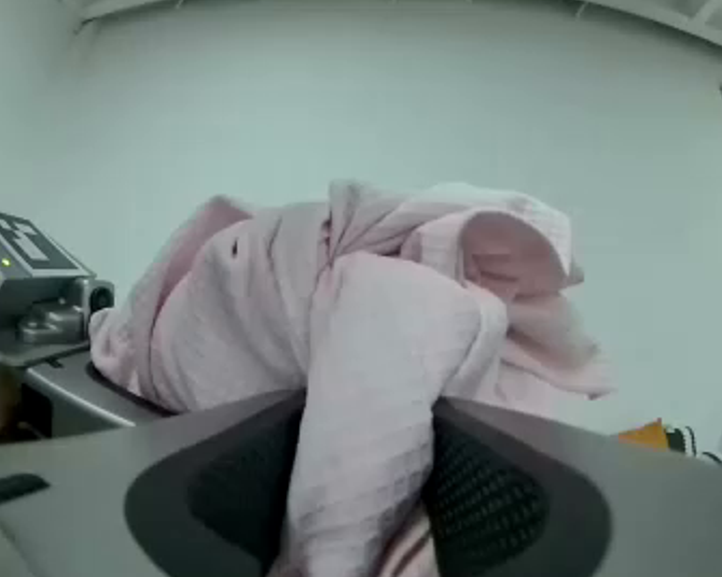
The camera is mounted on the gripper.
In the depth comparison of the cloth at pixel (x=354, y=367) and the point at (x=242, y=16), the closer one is the cloth at pixel (x=354, y=367).
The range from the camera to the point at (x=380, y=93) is 1143 mm.
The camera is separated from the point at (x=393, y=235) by 109 mm.
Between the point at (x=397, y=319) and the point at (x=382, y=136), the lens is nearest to the point at (x=397, y=319).
